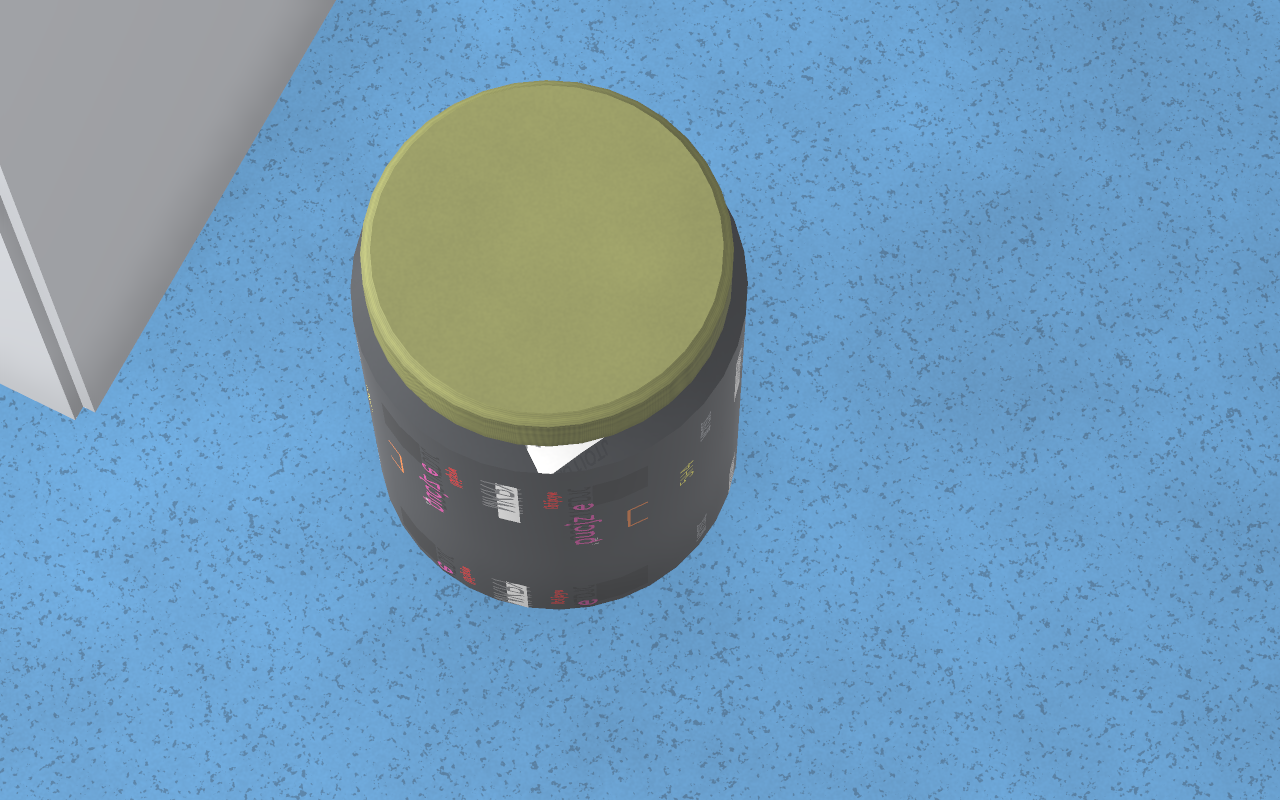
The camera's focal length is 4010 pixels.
Measured from the camera, the jar located at (552,342) is 756 mm away.
From where the picture was taken, the point at (660,199) is about 766 mm away.
The distance between the lens and the point at (223,731) is 850 mm.
